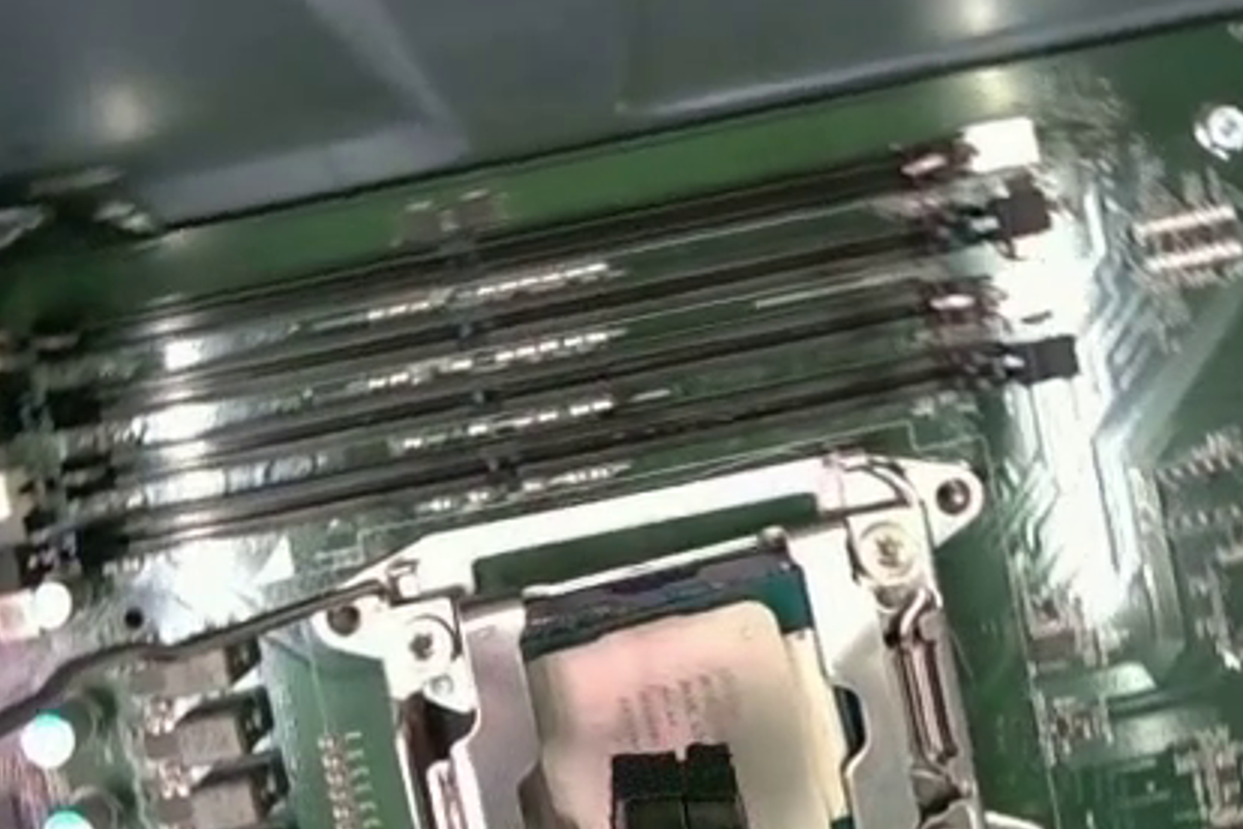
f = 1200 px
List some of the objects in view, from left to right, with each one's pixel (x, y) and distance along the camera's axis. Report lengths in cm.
1. cylindrical capacitor: [52, 737], 17.3 cm
2. cylindrical capacitor: [52, 605], 17.3 cm

